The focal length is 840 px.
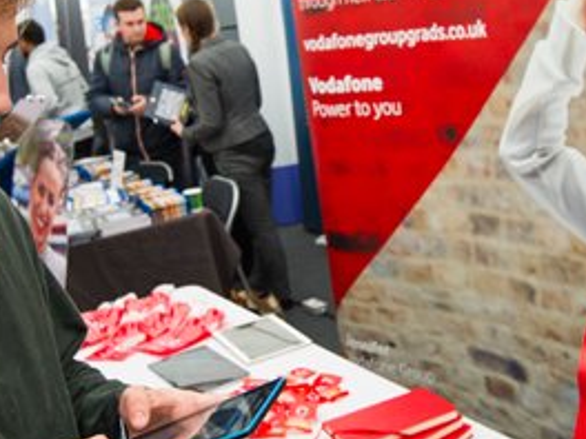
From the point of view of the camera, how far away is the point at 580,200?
2.55m

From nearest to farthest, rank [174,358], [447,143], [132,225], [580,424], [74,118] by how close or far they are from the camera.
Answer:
[580,424], [174,358], [447,143], [132,225], [74,118]

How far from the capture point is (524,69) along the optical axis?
2596 mm

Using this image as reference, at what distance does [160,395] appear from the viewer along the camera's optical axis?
1455mm

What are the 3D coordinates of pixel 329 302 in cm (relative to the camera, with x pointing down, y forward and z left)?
(52, 532, -24)

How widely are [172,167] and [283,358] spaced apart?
4010 millimetres

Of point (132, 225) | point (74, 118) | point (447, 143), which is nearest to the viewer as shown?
point (447, 143)

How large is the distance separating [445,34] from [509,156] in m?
0.48

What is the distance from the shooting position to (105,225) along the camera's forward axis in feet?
12.7

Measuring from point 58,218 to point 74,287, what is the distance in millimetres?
1350

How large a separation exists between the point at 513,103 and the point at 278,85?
4420 mm

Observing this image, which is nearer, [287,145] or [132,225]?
[132,225]

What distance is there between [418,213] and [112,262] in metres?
1.45

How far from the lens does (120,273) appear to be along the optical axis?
3860 millimetres

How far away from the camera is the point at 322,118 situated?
3463 mm

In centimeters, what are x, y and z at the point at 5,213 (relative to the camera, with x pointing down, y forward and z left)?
(-1, 142, 47)

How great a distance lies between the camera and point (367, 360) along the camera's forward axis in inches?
143

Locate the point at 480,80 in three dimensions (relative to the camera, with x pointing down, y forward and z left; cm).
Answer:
(-47, 276, -63)

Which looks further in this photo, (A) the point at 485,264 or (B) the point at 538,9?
(A) the point at 485,264

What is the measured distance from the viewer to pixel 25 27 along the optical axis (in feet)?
23.7

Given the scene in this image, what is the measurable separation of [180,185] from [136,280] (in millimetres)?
2470

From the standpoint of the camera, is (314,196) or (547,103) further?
(314,196)

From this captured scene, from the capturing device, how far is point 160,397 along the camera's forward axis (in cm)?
145
